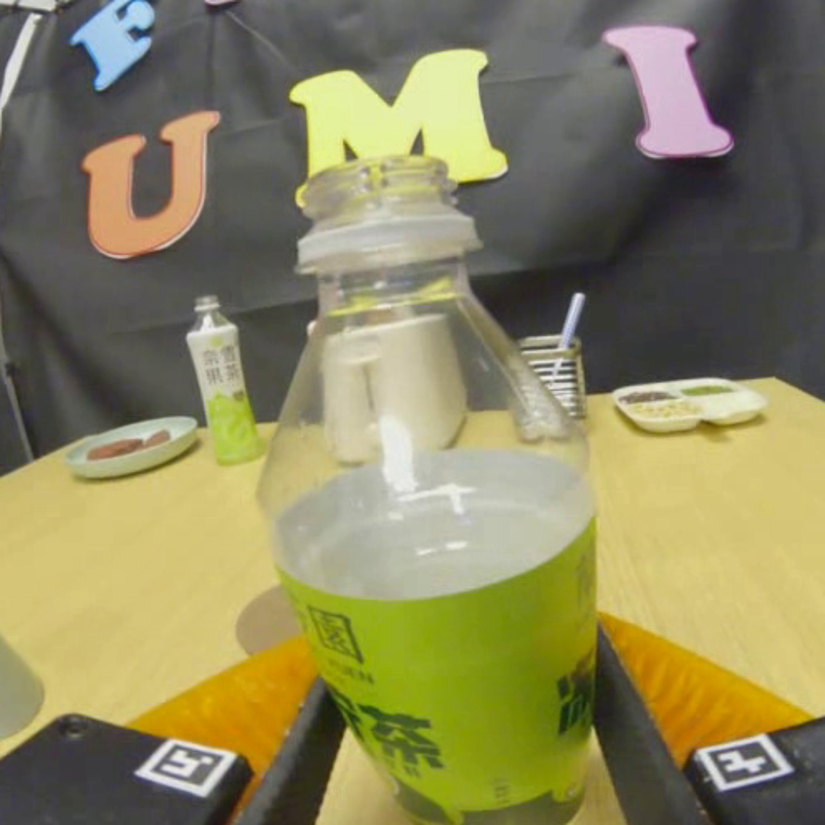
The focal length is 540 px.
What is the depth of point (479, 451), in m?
0.090
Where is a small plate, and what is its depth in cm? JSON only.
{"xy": [666, 408], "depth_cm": 52.9}
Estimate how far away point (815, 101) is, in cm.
56.2
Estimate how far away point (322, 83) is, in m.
0.682
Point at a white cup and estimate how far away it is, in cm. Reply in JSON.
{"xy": [395, 383], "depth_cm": 9.0}
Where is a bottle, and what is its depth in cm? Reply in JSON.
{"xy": [424, 482], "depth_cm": 8.6}
